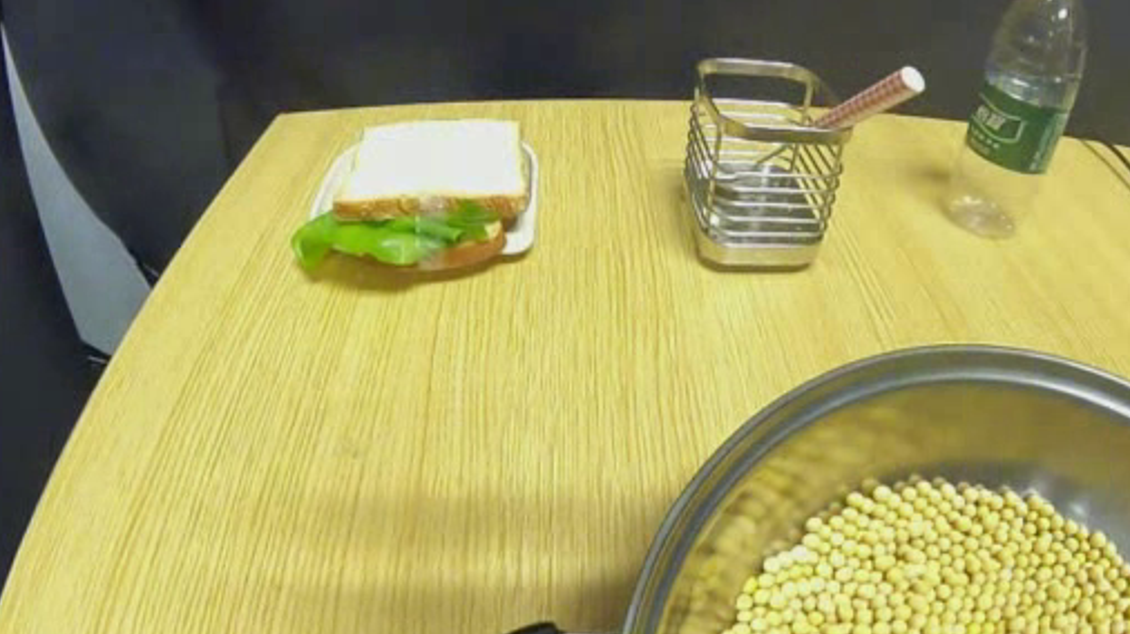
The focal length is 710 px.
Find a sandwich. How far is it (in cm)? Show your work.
Pixel: (429, 195)
Edges: (333, 194), (528, 194)
Size in pixels = 528 - 333 = 195 px
True size ≈ 9.3 cm
Depth = focal length * true size / size in pixels = 710 * 9.3 / 195 = 33.9 cm
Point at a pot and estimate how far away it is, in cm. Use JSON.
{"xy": [1006, 418], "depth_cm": 21.2}
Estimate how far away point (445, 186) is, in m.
0.32
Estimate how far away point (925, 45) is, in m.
0.49
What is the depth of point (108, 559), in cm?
21.3
